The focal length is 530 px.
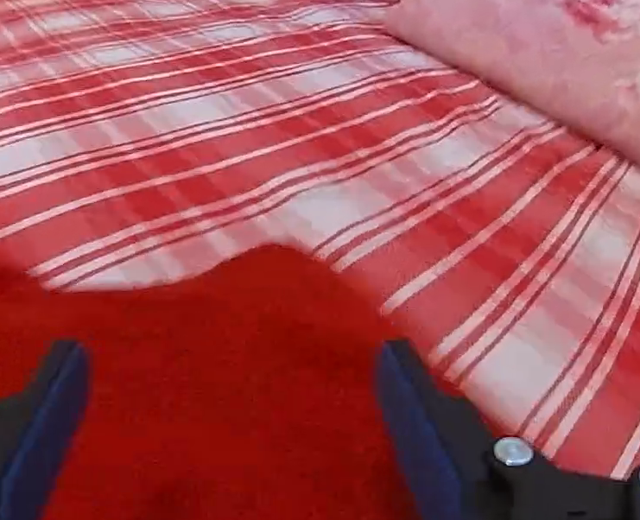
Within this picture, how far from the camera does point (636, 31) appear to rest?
1.765 ft

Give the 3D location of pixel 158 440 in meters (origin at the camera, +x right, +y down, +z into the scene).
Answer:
(-0.063, 0.075, 0.198)

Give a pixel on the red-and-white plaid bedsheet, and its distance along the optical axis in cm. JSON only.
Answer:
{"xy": [72, 106], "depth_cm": 41.3}

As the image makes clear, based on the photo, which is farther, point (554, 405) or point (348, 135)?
point (348, 135)

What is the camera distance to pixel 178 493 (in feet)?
0.598

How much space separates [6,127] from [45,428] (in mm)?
381

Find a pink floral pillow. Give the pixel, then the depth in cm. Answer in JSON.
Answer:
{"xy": [607, 63], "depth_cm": 52.9}

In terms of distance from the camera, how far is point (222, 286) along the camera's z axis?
27.4 cm

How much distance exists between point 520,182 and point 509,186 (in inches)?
0.58

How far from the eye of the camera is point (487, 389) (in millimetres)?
266

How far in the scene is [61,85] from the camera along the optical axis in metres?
0.445

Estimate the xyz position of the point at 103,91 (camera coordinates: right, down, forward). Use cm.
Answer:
(-19.9, -15.6, 44.1)

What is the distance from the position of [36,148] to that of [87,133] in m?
0.045

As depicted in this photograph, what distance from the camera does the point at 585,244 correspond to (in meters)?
0.374

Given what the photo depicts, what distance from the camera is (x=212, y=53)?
0.551m

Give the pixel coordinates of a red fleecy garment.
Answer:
(227, 486)

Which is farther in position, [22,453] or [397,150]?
[397,150]

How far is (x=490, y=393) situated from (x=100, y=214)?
256 mm

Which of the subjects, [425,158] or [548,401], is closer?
[548,401]

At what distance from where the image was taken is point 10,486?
67mm
